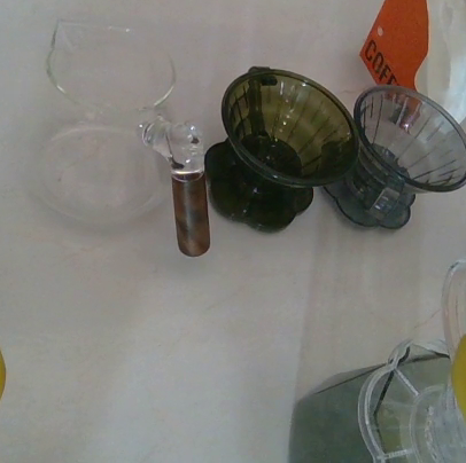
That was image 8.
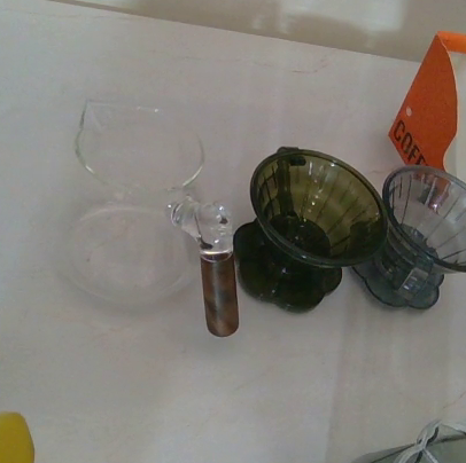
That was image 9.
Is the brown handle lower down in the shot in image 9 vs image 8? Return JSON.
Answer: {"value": "yes"}
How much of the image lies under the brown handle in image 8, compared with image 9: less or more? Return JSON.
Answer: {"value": "more"}
